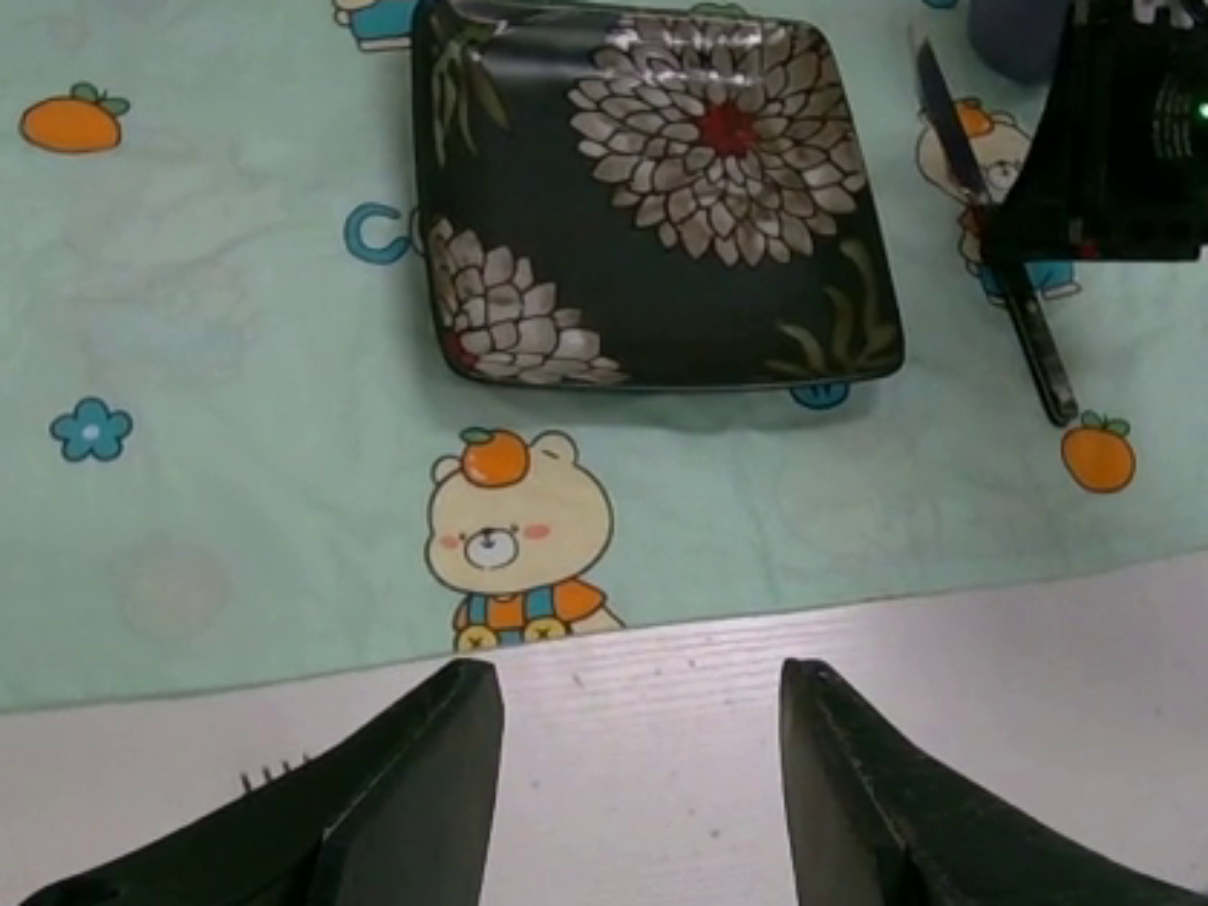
Looking at the plate seen at (655,194), how wide is it? 7.7 in
